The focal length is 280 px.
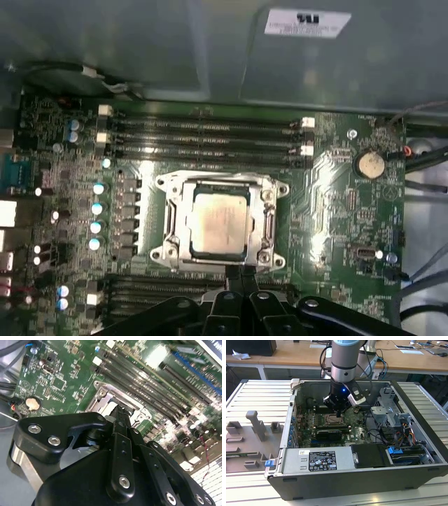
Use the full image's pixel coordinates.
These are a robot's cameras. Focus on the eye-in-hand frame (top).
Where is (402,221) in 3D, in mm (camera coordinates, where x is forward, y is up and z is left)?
(215, -39, -141)

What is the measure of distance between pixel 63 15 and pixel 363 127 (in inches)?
8.14

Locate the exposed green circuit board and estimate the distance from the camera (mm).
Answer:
(342,211), 214 mm

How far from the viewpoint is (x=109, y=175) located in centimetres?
21.3

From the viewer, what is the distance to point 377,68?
14.1 centimetres

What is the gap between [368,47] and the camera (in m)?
0.122

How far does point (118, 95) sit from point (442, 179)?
0.274 meters

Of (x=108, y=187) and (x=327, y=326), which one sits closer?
(x=327, y=326)

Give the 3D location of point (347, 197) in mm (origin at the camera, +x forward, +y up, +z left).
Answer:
(214, -21, -96)

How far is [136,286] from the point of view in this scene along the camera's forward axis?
207 mm

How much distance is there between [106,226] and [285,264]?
14.0cm

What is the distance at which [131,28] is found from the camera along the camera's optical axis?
0.406 feet

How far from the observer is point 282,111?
0.214 meters

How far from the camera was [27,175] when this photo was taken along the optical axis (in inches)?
8.24

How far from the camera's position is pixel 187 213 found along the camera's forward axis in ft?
0.674

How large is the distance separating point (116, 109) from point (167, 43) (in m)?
0.091

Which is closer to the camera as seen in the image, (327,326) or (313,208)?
(327,326)

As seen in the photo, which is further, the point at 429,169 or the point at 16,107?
the point at 429,169
